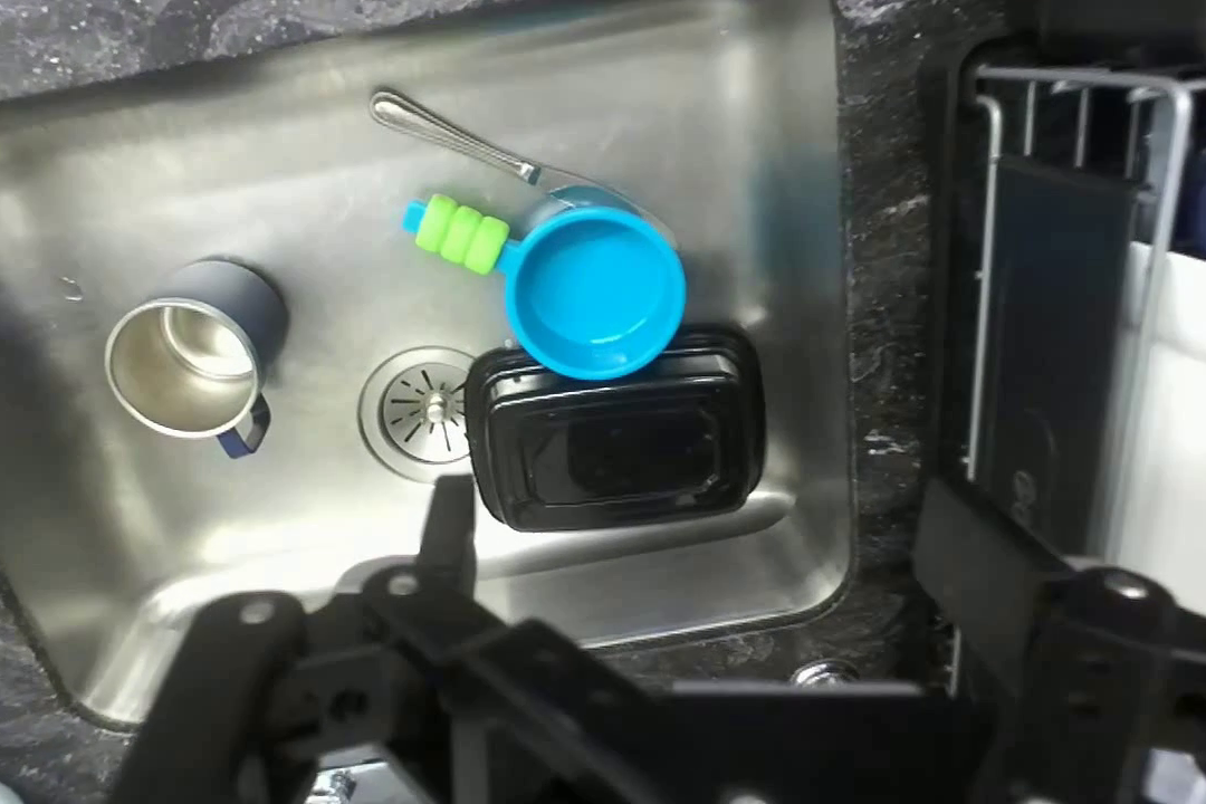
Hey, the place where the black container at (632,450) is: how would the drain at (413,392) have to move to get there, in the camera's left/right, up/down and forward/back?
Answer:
Right 0.160 m, down 0.042 m and back 0.028 m
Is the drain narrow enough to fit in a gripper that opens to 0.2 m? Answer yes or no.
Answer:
Yes
